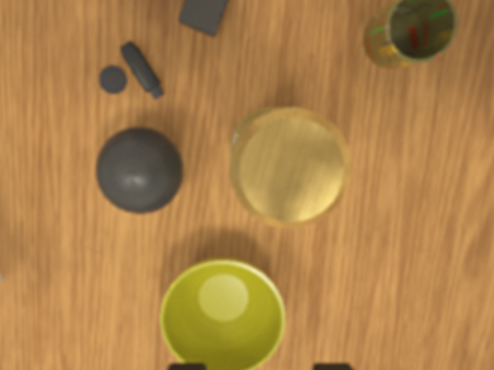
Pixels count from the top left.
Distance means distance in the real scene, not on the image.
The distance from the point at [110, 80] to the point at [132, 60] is 2.2 centimetres.
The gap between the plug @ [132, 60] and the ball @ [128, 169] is 2.3 centimetres.
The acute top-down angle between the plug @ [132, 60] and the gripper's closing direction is 57 degrees.
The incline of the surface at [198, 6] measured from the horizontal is 0 degrees.
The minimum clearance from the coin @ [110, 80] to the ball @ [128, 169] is 3.1 centimetres.
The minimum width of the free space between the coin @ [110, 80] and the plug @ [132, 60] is 0.5 centimetres.
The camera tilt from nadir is 9 degrees.
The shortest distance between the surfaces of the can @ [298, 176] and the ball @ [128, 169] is 3.1 centimetres.
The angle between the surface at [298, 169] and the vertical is 90 degrees.
